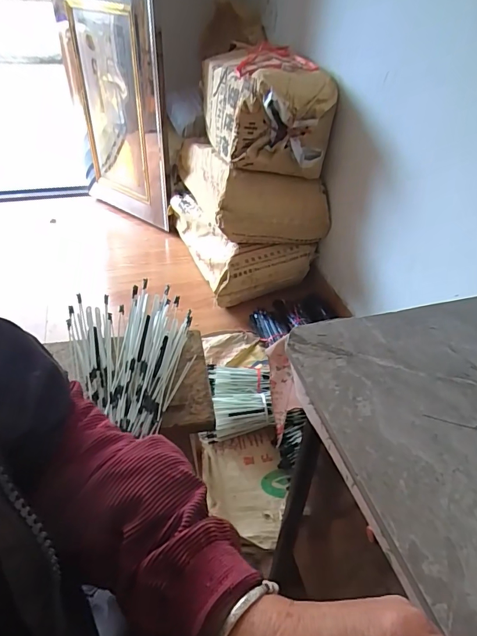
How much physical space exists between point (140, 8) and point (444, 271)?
6.485ft

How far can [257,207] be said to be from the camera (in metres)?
1.484

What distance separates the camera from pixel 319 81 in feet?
4.180

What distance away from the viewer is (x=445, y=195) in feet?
4.813

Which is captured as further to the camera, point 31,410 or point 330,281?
point 330,281

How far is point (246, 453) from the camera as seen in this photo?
3.979 feet

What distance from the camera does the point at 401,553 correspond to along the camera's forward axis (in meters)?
0.298

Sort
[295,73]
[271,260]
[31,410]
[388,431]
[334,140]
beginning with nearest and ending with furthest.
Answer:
1. [31,410]
2. [388,431]
3. [295,73]
4. [334,140]
5. [271,260]

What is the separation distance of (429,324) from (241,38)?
1.658 meters

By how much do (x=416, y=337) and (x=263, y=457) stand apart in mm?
831

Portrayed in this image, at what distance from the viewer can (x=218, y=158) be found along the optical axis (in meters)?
1.509

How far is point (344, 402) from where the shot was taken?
39.7cm

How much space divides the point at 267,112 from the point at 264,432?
0.928 meters

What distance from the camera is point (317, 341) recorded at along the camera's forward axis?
1.506 feet

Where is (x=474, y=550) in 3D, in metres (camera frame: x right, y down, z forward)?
(0.168, 0.166, 0.300)

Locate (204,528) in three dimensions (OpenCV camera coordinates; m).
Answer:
(-0.018, 0.112, 0.224)

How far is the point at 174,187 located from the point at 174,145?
0.661ft

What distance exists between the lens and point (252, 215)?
1.492 m

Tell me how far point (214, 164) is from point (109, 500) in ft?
4.929

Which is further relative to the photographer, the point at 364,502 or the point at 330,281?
the point at 330,281

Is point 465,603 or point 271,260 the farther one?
point 271,260

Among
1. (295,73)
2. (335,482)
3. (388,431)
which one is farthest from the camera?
(295,73)

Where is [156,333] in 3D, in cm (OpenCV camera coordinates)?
(-14.8, 2.9, 76.1)
